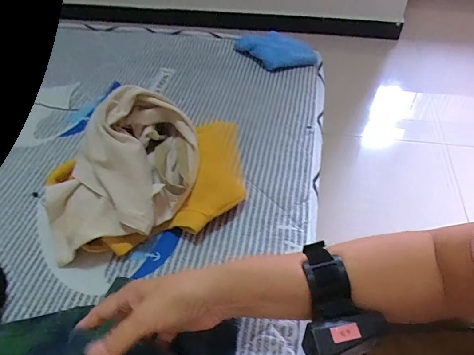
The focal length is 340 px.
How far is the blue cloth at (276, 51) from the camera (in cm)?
68.2
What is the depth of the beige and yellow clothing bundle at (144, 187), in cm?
42.7
